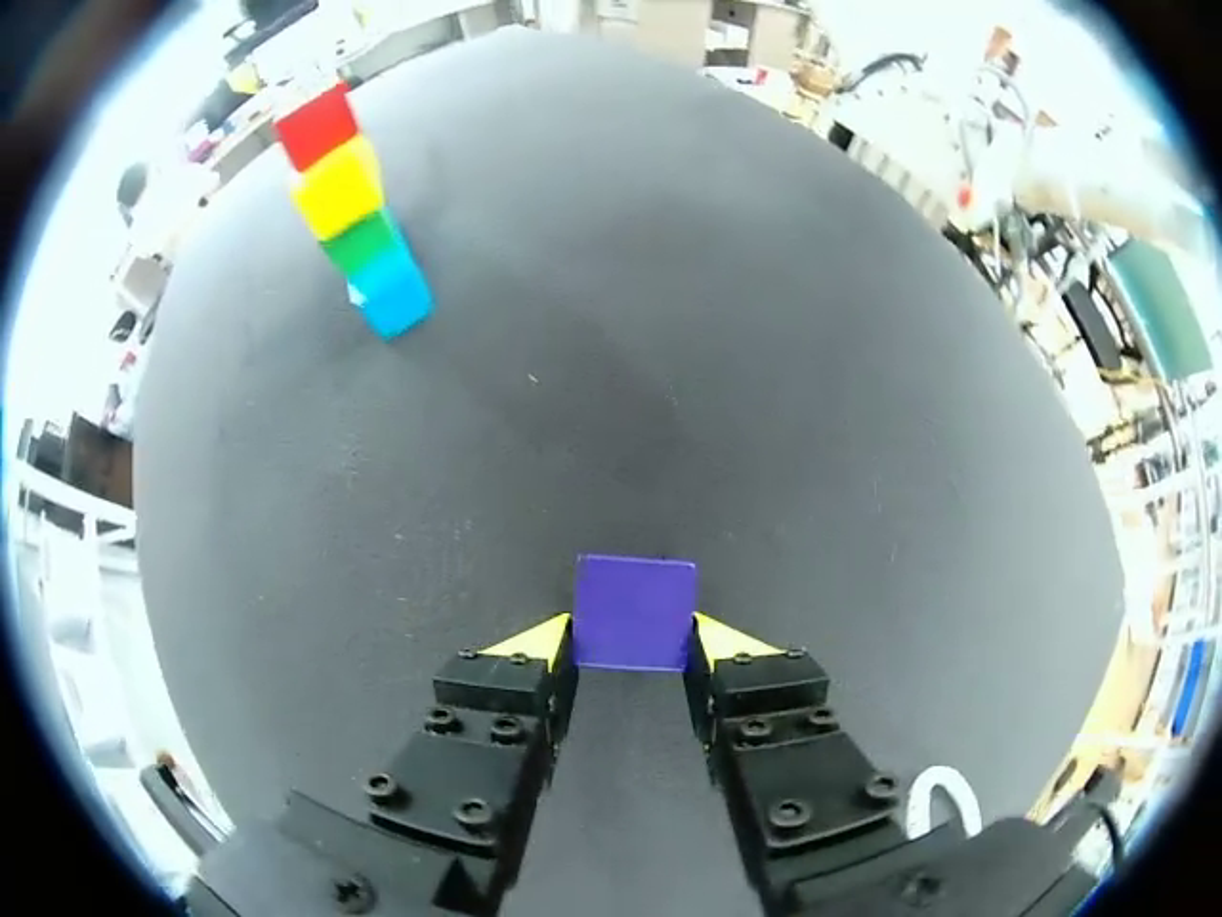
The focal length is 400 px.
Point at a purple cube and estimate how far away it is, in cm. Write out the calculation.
Pixel: (634, 612)
Endpoints: (573, 609), (691, 618)
Size in the image = √((691 − 573)² + (618 − 609)²) = 118 px
Real size ≈ 3.0 cm
Depth = focal length × real size / size in the image = 400 × 3.0 / 118 = 10.2 cm
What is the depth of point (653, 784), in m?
0.115
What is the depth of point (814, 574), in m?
0.137
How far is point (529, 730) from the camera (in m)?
0.062
